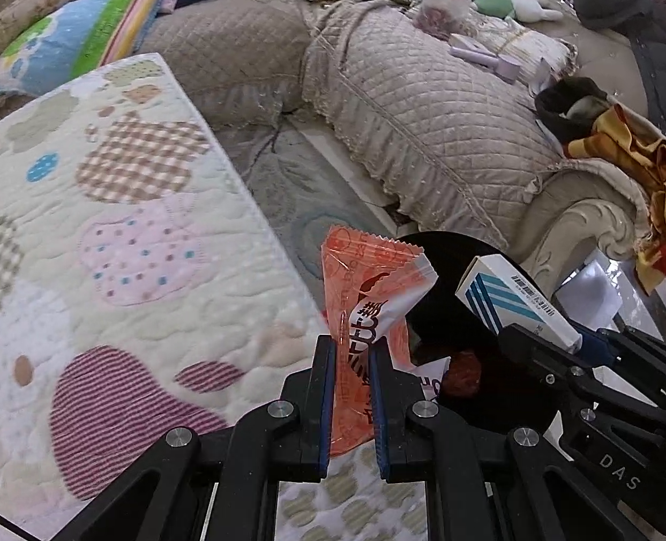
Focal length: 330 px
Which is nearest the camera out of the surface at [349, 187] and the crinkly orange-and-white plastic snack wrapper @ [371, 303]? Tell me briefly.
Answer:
That's the crinkly orange-and-white plastic snack wrapper @ [371, 303].
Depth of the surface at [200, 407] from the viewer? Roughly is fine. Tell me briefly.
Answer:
I'd estimate 0.16 meters.
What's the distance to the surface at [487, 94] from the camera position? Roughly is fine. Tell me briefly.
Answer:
Depth: 0.62 meters.
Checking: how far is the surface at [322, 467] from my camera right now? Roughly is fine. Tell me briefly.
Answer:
Looks like 0.07 meters.
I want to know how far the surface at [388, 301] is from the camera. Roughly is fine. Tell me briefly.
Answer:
Close to 0.11 meters.
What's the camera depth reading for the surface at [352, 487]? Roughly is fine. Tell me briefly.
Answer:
It's 0.15 meters away.
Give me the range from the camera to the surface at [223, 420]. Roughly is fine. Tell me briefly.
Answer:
Its depth is about 0.16 meters.
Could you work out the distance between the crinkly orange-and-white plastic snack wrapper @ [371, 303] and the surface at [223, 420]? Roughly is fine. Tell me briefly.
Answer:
Best guess: 0.11 meters.
